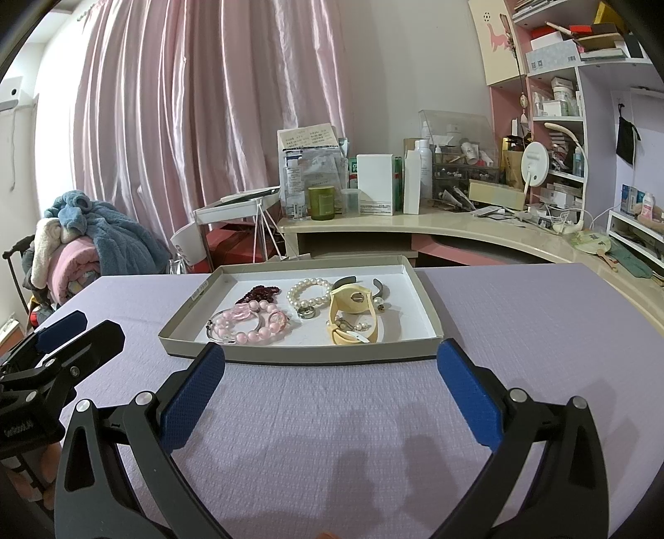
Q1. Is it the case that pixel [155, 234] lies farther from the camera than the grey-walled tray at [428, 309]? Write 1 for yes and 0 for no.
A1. 1

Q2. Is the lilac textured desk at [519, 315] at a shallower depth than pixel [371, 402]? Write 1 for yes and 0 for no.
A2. 0

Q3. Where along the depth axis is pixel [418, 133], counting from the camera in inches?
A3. About 36.6 inches.

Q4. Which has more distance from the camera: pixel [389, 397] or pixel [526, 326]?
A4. It would be pixel [526, 326].

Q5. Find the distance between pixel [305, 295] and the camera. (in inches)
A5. The camera is 13.6 inches from pixel [305, 295].

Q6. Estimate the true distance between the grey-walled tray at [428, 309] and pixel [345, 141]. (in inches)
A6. Straight line: 27.9 inches.

